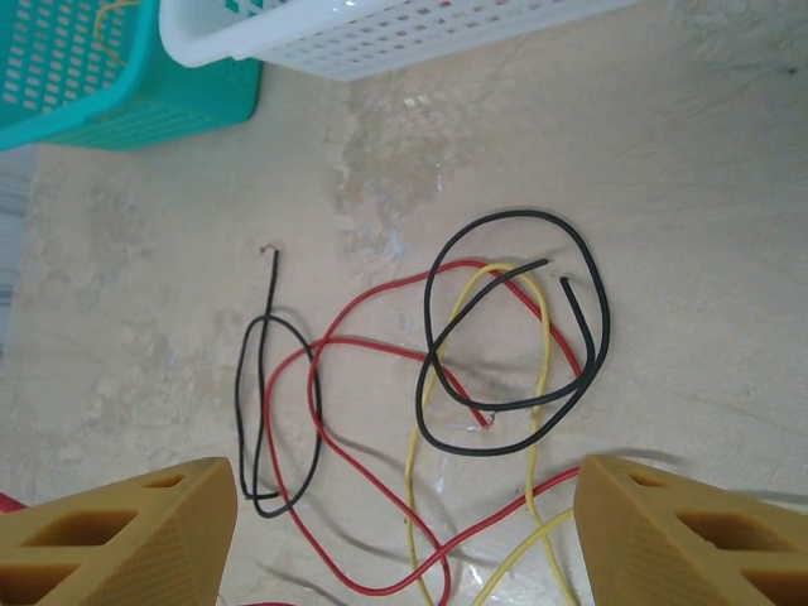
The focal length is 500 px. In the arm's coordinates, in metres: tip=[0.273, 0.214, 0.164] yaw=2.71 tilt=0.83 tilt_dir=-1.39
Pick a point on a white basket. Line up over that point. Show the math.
White basket: pixel (287, 38)
Going straight down, the gripper lands at: (590, 430)
Gap right in the picture ≈ -0.087 m
Gap up in the picture ≈ 0.161 m
Picture right, in the arm's axes = (cos(yaw), sin(yaw)) = (cos(2.71), sin(2.71)) = (-0.908, 0.418)
Picture up, in the arm's axes = (-sin(yaw), cos(yaw)) = (-0.418, -0.908)
Move = gap right × picture right + gap up × picture up = -0.087 × (-0.908, 0.418) + 0.161 × (-0.418, -0.908) = (0.012, -0.183) m
Target = tip + move = (0.273, 0.214) + (0.012, -0.183) = (0.285, 0.031) m
Distance to move = √(0.012² + (-0.183)²) = 0.183 m
Lined up already (within 0.02 m)? 0.183 ≥ 0.02, so no
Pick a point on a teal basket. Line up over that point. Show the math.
Teal basket: pixel (107, 91)
Going straight down, the gripper lands at: (590, 430)
Gap right in the picture ≈ -0.226 m
Gap up in the picture ≈ 0.183 m
Picture right, in the arm's axes = (cos(yaw), sin(yaw)) = (cos(2.71), sin(2.71)) = (-0.908, 0.418)
Picture up, in the arm's axes = (-sin(yaw), cos(yaw)) = (-0.418, -0.908)
Move = gap right × picture right + gap up × picture up = -0.226 × (-0.908, 0.418) + 0.183 × (-0.418, -0.908) = (0.129, -0.261) m
Target = tip + move = (0.273, 0.214) + (0.129, -0.261) = (0.402, -0.047) m
Distance to move = √(0.129² + (-0.261)²) = 0.291 m
Lined up already (within 0.02 m)? 0.291 ≥ 0.02, so no
